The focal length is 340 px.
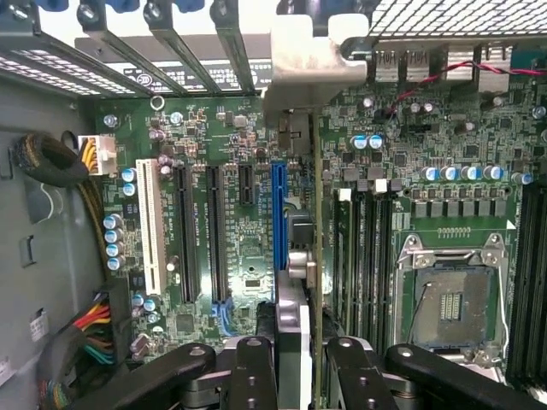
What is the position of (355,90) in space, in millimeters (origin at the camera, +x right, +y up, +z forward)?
(51, 73, 207)

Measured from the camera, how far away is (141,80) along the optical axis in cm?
16.9

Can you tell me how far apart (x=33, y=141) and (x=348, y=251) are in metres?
0.184

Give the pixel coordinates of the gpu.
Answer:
(299, 231)

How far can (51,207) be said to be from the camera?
6.66 inches

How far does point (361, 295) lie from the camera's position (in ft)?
0.740

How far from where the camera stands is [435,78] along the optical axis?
0.191 metres

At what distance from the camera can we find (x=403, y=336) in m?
0.230

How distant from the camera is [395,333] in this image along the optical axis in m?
0.230

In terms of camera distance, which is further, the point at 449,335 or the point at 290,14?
the point at 449,335

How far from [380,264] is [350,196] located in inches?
2.18

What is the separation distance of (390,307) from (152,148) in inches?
7.42

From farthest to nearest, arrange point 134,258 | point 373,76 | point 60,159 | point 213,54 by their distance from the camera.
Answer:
point 134,258, point 373,76, point 60,159, point 213,54

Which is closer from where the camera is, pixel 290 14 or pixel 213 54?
pixel 290 14

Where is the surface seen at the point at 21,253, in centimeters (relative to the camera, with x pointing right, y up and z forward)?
(-12.0, -2.1, 15.8)

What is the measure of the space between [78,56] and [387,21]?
5.11 inches

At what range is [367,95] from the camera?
208mm

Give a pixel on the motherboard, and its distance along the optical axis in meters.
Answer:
(410,154), 0.214 meters

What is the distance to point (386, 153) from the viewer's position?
0.701 feet
